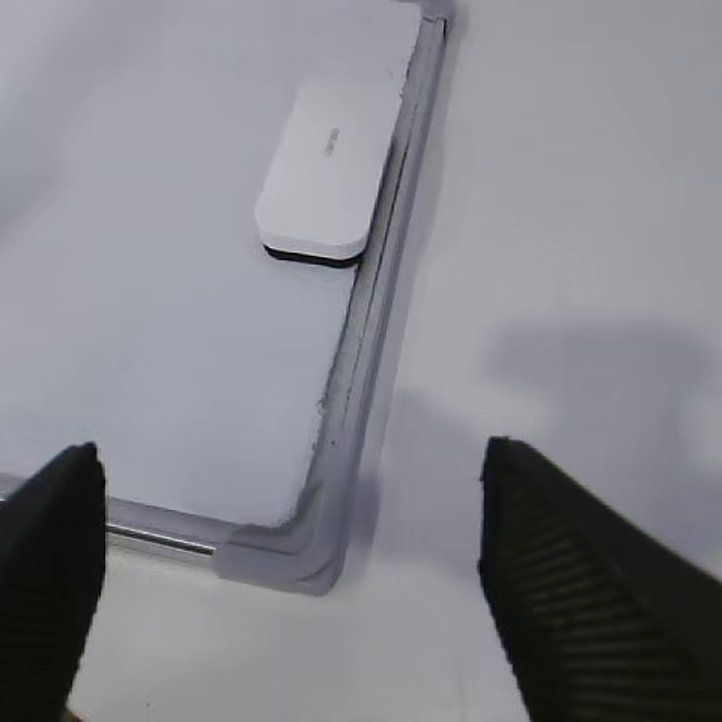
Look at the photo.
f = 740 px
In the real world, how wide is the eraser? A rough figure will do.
~0.06 m

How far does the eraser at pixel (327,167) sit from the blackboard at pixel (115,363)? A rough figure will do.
~0.15 m

